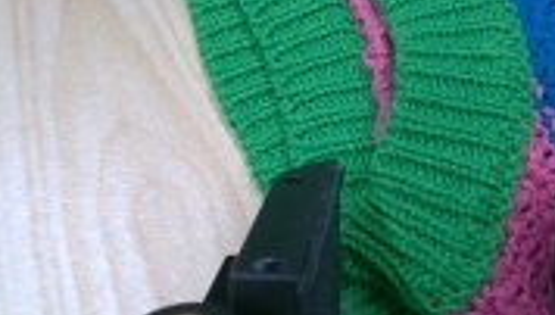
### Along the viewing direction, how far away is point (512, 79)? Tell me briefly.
Its depth is about 95 millimetres.

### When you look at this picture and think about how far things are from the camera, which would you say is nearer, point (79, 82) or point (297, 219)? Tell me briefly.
It looks like point (297, 219) is nearer.

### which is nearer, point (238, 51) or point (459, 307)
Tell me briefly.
Point (459, 307) sits closer.

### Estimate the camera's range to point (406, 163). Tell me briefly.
Maybe 95 millimetres.

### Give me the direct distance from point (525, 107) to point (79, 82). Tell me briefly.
91 millimetres or so.

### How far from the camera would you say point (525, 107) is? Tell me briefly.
It's roughly 93 millimetres from the lens.

